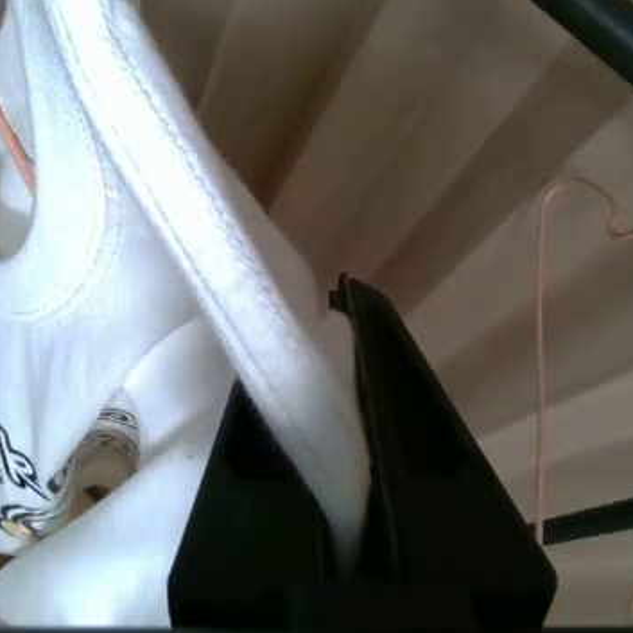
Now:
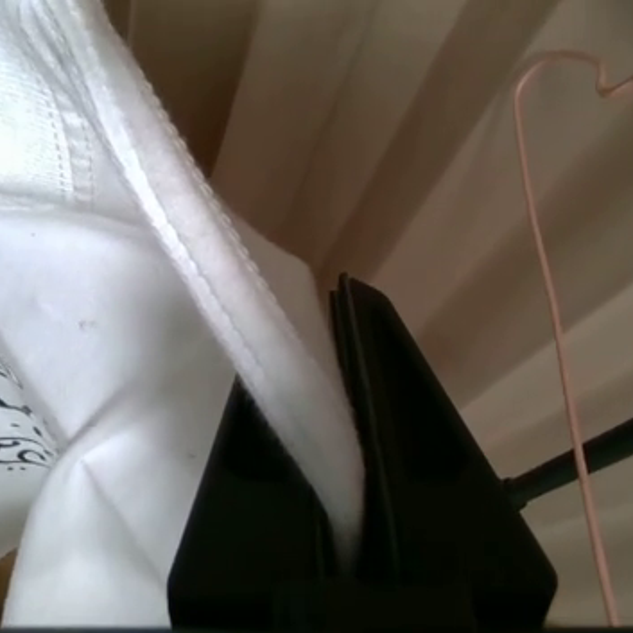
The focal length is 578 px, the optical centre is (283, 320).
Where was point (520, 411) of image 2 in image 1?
[504, 465]
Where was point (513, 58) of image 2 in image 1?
[546, 173]
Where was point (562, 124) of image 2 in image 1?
[579, 235]
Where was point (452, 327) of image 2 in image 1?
[455, 379]
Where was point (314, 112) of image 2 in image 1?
[364, 171]
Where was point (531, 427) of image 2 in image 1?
[511, 481]
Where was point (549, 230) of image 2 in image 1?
[554, 319]
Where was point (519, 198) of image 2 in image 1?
[532, 285]
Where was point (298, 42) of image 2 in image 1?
[360, 111]
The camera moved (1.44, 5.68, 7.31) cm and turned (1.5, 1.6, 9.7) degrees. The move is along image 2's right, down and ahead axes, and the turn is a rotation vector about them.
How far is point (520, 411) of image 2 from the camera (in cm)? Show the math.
Same point in image 1: (504, 465)
Lens distortion: small
Corrected for the turn = (504, 465) rotated by (-1.5, -1.6, -9.7) degrees = (509, 442)
Parallax in y = 442 - 411 = 31 px
Pixels from centre = 442 - 320 = 122 px
Depth = (focal length · move down - pixels from centre · move ahead) / parallax = (578 · 5.68 - 122 · 7.31) / 31 = (3283.04 - 891.82) / 31 = 2391.22 / 31 = 77.1 cm
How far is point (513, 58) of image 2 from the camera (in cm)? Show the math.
Same point in image 1: (546, 173)
Lens distortion: small
Corrected for the turn = (546, 173) rotated by (-1.5, -1.6, -9.7) degrees = (498, 151)
Parallax in y = 151 - 58 = 93 px
Pixels from centre = 151 - 320 = -169 px
Depth = (focal length · move down - pixels from centre · move ahead) / parallax = (578 · 5.68 - (-169) · 7.31) / 93 = (3283.04 - (-1235.39)) / 93 = 4518.43 / 93 = 48.6 cm
